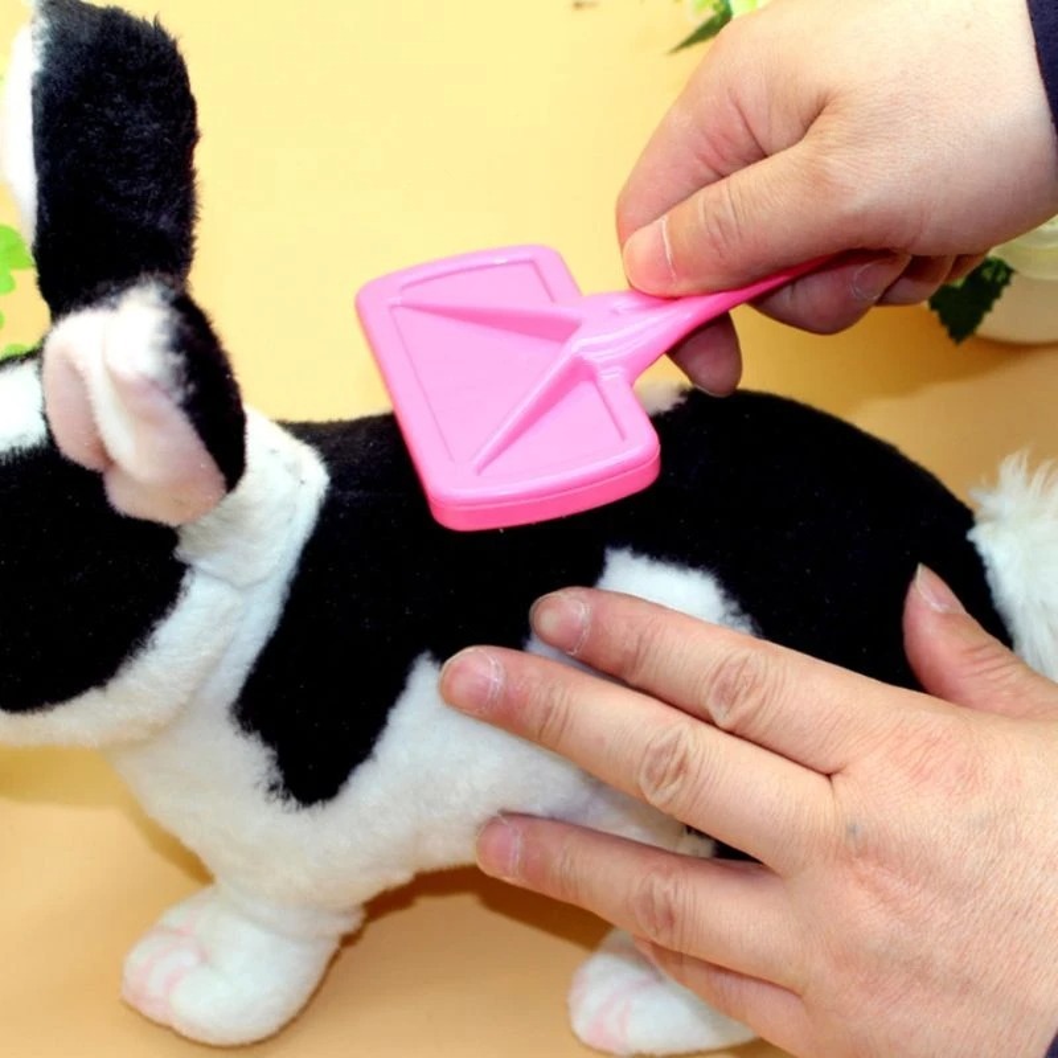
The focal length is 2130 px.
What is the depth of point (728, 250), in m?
0.479
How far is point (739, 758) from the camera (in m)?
0.448
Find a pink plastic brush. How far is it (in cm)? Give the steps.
Pixel: (524, 381)
Opposite edges: (389, 385), (817, 262)
Size in the image = √((817 − 389)² + (385 − 262)²) = 445 px
Real size ≈ 9.5 cm
Depth = focal length × real size / size in the image = 2130 × 9.5 / 445 = 45.5 cm
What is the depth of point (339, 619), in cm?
44.8
